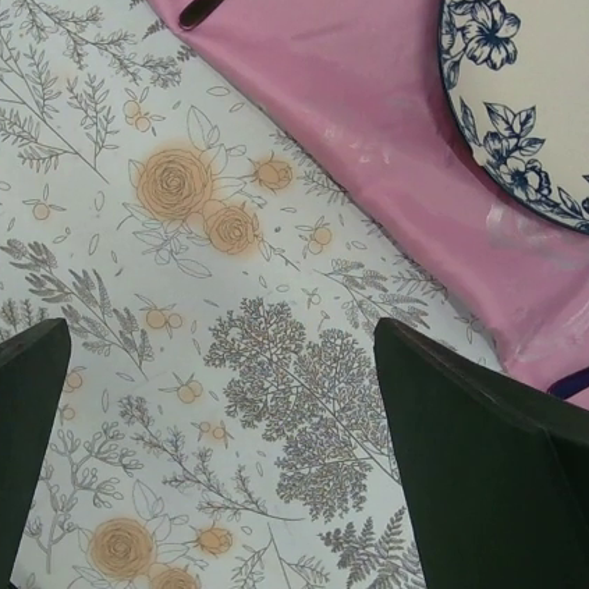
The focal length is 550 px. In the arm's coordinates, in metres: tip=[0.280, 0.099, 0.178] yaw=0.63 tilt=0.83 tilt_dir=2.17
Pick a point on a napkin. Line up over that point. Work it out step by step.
Napkin: at (327, 35)
Spot straight below the gripper: (215, 280)
Error right in the image ~ 0.062 m
Error up in the image ~ 0.136 m
Image right, in the arm's axes = (cos(yaw), sin(yaw)) = (cos(0.63), sin(0.63)) = (0.808, 0.589)
Image up, in the arm's axes = (-sin(yaw), cos(yaw)) = (-0.589, 0.808)
Move = error right * image right + error up * image up = 0.062 * (0.808, 0.589) + 0.136 * (-0.589, 0.808) = (-0.030, 0.146) m
Target = tip + move = (0.280, 0.099) + (-0.030, 0.146) = (0.250, 0.245) m
Distance to move = sqrt((-0.030)**2 + 0.146**2) = 0.149 m
Lined up already (within 0.02 m)? 0.149 >= 0.02, so no
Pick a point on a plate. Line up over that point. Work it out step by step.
Plate: at (553, 39)
Spot straight below the gripper: (215, 280)
Error right in the image ~ 0.186 m
Error up in the image ~ 0.133 m
Image right, in the arm's axes = (cos(yaw), sin(yaw)) = (cos(0.63), sin(0.63)) = (0.808, 0.589)
Image up, in the arm's axes = (-sin(yaw), cos(yaw)) = (-0.589, 0.808)
Move = error right * image right + error up * image up = 0.186 * (0.808, 0.589) + 0.133 * (-0.589, 0.808) = (0.072, 0.217) m
Target = tip + move = (0.280, 0.099) + (0.072, 0.217) = (0.352, 0.316) m
Distance to move = sqrt(0.072**2 + 0.217**2) = 0.229 m
Lined up already (within 0.02 m)? 0.229 >= 0.02, so no
